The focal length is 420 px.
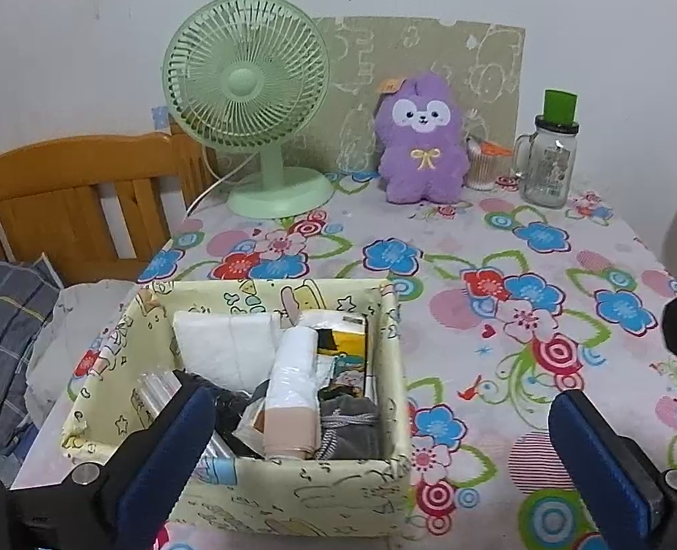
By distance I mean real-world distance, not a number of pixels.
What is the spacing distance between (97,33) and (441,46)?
65.2cm

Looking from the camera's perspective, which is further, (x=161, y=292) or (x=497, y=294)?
(x=497, y=294)

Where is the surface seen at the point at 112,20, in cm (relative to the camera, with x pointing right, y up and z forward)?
(-44.2, 47.4, 59.1)

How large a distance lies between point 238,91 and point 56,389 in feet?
1.51

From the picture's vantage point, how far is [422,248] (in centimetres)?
51.4

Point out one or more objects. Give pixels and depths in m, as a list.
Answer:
- purple plush toy (424, 147): 0.588 m
- green lid (560, 107): 0.517 m
- green desk fan (250, 96): 0.465 m
- yellow patterned fabric box (301, 493): 0.183 m

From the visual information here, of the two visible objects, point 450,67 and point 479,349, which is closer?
point 479,349

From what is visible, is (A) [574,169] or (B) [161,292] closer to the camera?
(B) [161,292]

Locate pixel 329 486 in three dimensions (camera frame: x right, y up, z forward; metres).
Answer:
(-0.006, -0.099, 0.178)

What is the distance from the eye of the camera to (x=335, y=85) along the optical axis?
2.179ft

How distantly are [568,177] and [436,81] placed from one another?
0.877 ft

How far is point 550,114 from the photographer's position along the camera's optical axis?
53.1 centimetres

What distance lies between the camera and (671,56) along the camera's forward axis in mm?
530

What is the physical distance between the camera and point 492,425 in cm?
29.3

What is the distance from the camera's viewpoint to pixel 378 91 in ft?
2.08

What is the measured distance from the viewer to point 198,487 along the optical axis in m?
0.19

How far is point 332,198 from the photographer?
64.9 centimetres

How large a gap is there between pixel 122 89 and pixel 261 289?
63.7 centimetres
